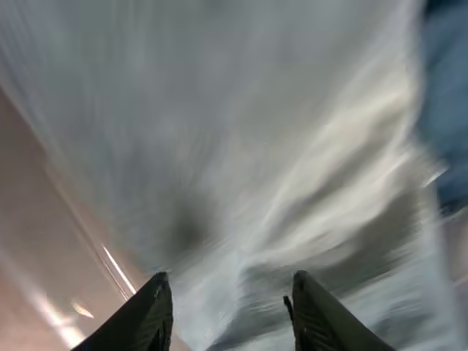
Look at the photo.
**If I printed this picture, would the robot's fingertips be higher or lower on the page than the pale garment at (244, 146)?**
The robot's fingertips are lower in the picture.

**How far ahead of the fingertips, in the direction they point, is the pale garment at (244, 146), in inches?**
6.0 inches more.

